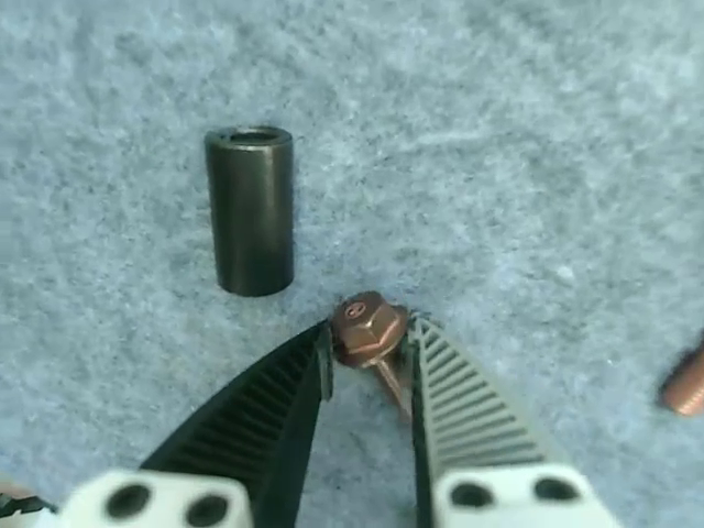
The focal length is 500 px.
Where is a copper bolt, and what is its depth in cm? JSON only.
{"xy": [367, 325], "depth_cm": 11.5}
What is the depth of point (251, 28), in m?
0.098
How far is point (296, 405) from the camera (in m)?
0.099
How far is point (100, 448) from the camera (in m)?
0.159
